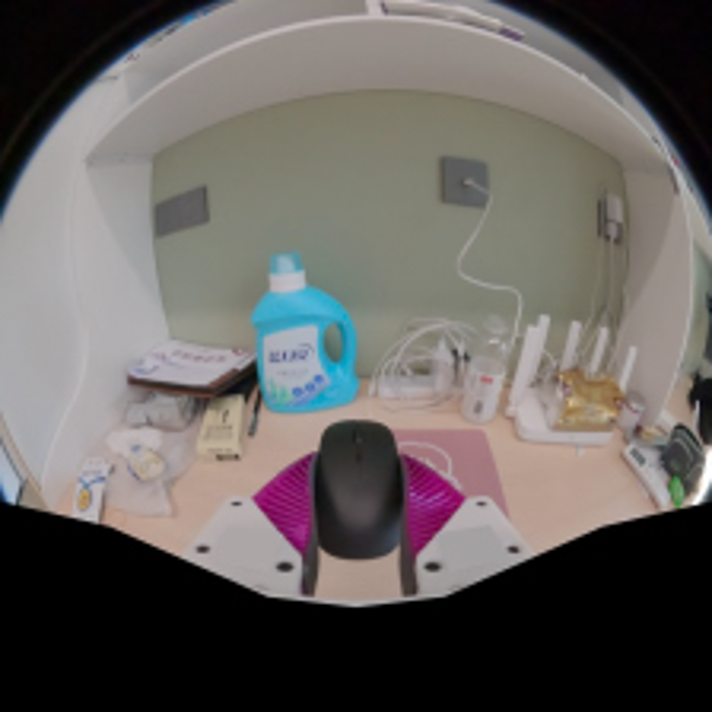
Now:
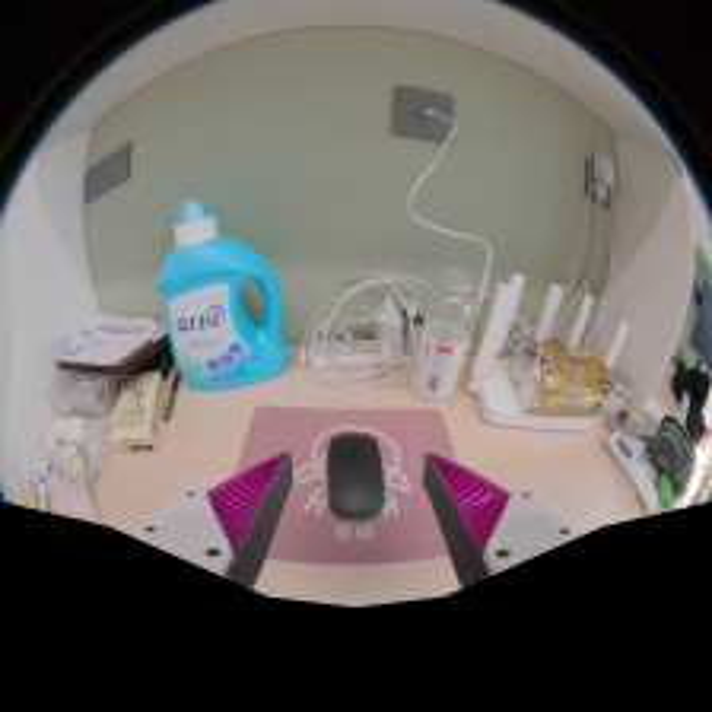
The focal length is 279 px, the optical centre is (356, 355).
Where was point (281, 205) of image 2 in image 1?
[353, 262]
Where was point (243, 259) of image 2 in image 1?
[328, 307]
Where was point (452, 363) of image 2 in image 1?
[493, 391]
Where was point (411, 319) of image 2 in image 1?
[461, 357]
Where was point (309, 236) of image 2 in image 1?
[377, 289]
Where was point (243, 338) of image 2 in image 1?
[325, 371]
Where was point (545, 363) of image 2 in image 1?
[566, 388]
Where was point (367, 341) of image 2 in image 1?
[423, 376]
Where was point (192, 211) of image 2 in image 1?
[285, 264]
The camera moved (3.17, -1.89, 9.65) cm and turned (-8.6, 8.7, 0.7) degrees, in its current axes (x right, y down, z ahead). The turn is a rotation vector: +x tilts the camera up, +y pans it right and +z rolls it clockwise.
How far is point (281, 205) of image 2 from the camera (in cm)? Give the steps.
Same point in image 1: (353, 262)
Lens distortion: too large to triangulate
Depth by eye ≈ 36.1 cm
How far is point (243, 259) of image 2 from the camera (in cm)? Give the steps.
Same point in image 1: (328, 307)
Lens distortion: too large to triangulate
Depth by eye ≈ 31.4 cm
